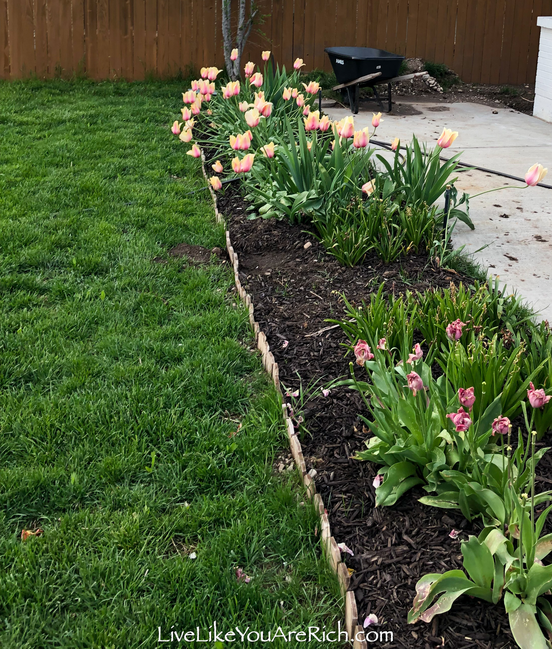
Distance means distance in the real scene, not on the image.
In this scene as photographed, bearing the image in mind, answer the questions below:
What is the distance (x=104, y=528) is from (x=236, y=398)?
2.77 feet

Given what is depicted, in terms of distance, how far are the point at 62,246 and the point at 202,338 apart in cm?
149

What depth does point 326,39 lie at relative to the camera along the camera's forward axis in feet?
31.8

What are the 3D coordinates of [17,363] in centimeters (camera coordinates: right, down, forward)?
(-117, 18, 288)

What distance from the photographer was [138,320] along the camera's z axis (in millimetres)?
3268

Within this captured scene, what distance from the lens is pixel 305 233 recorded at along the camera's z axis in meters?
4.03

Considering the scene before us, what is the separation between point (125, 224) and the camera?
14.6ft

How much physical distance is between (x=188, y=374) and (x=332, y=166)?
6.24ft

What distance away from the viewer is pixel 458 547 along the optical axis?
1.82 meters

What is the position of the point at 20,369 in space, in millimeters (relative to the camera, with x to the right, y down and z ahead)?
(-1130, 200, 2803)

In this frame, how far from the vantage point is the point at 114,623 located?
1.73m

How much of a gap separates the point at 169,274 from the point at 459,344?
2059mm

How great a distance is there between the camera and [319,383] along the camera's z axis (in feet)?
8.61

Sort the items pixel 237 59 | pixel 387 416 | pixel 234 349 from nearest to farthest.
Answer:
pixel 387 416, pixel 234 349, pixel 237 59

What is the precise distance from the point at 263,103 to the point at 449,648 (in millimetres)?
3688

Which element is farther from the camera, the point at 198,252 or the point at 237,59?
the point at 237,59

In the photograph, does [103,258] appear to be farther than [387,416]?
Yes

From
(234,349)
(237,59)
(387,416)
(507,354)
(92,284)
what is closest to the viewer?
(387,416)

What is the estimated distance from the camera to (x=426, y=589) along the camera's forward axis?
1.64m

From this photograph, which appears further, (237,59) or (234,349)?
(237,59)

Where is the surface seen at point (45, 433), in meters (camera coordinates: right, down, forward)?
(-0.89, 0.42, 2.45)

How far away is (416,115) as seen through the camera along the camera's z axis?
25.8 feet

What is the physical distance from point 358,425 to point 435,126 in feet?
18.7
